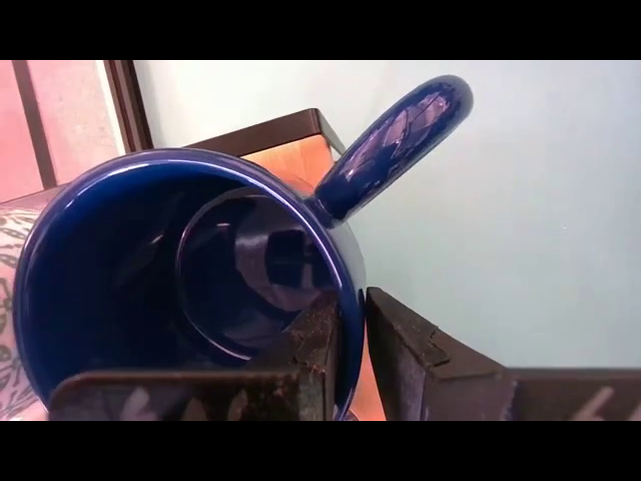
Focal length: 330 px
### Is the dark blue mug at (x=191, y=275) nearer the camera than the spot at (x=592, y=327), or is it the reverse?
dark blue mug at (x=191, y=275)

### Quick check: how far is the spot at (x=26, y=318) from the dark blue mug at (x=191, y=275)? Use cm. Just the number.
5.5

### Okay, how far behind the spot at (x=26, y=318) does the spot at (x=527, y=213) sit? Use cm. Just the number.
18.2

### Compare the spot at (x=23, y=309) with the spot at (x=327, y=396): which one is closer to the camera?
spot at (x=327, y=396)

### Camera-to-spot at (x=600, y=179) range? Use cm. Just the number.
26.5

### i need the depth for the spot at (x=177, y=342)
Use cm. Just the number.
13.6

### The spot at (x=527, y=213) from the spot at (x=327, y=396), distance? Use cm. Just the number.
28.4

